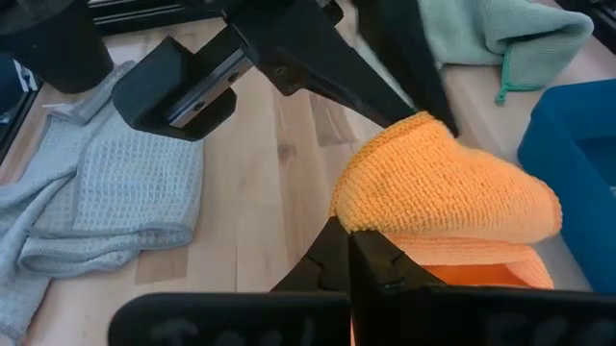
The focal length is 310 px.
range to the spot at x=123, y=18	475 mm
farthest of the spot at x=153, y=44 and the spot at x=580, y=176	The spot at x=153, y=44
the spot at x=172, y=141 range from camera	326 mm
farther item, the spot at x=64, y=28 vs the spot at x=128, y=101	The spot at x=64, y=28
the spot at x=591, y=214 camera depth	214 mm
